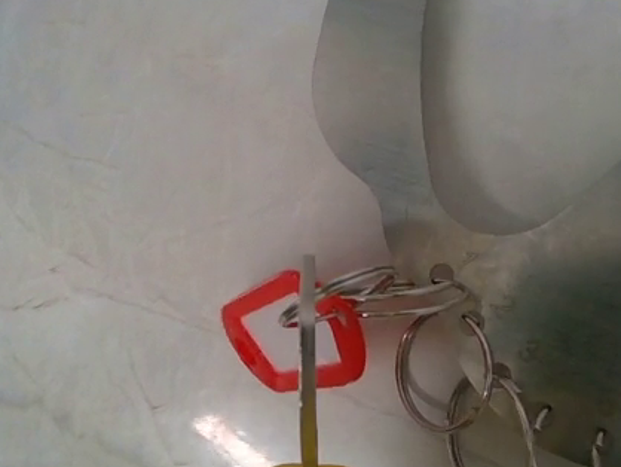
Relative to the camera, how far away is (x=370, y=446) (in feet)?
0.379

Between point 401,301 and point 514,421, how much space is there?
3.0 cm

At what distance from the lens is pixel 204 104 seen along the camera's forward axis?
14.2 centimetres

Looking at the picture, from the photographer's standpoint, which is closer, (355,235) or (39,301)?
(355,235)

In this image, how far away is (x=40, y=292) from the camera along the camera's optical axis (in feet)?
0.525

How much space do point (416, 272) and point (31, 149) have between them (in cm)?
11.8

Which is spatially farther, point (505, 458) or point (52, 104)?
point (52, 104)

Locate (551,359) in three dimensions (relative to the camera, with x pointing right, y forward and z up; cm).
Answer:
(4.2, 10.0, -2.2)

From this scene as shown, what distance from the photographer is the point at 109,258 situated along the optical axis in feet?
0.494

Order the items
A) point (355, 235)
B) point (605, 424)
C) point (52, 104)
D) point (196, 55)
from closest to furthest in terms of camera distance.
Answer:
point (605, 424) → point (355, 235) → point (196, 55) → point (52, 104)

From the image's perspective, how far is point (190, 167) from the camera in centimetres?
14.2

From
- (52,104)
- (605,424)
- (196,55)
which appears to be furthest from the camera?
(52,104)

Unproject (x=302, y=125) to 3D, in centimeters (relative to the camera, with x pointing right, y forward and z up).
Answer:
(-0.2, 13.0, 2.3)

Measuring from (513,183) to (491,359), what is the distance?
33 mm

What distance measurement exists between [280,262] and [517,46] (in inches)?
2.50

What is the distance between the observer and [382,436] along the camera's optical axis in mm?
115

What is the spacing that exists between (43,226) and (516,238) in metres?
0.125

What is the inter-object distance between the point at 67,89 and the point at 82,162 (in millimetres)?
22

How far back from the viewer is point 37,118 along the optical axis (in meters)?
0.167

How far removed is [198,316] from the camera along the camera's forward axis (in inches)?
5.38

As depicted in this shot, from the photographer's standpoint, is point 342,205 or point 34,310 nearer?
point 342,205

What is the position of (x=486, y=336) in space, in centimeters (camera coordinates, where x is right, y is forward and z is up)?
(3.2, 10.5, -1.9)

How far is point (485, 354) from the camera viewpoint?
104 mm
